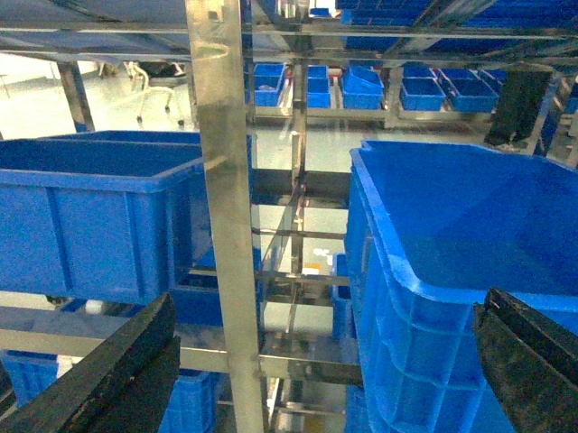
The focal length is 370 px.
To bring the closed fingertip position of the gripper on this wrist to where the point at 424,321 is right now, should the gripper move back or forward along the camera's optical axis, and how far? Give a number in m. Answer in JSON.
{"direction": "forward", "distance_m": 0.139}

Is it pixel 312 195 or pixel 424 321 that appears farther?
pixel 312 195

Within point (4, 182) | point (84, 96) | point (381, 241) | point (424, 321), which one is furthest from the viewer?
point (84, 96)

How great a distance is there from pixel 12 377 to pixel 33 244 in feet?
1.503

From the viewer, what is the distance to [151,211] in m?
0.435

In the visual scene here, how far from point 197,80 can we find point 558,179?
0.557m

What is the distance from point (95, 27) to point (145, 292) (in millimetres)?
381

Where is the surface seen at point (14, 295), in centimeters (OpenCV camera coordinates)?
(-49.0, 12.3, 62.8)

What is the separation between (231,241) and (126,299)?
0.229 meters

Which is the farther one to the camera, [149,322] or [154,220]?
[154,220]

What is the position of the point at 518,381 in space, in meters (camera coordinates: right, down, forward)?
(0.052, 0.038, 0.087)

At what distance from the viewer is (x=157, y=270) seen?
1.523 ft

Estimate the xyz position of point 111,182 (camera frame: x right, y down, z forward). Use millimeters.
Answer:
(-214, -47, 416)

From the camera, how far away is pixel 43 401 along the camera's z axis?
64mm

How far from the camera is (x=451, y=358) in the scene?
245mm

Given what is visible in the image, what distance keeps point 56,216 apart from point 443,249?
581 millimetres

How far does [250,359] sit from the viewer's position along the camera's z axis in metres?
0.418

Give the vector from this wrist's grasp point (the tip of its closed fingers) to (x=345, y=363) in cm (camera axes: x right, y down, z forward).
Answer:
(4.3, 13.3, 30.9)

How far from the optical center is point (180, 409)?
0.708 metres

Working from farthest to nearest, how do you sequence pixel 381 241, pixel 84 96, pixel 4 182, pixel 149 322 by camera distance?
pixel 84 96 > pixel 4 182 > pixel 381 241 > pixel 149 322

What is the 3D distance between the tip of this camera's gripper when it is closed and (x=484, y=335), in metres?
0.043

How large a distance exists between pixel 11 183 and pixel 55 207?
2.10 inches

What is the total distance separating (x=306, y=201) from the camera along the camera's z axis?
115.3 cm

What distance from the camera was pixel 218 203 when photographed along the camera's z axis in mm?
321

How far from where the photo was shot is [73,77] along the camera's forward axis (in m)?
1.007

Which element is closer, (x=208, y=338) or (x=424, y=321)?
(x=424, y=321)

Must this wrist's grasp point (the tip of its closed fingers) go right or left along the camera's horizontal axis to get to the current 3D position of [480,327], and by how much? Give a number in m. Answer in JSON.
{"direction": "right", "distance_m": 0.042}
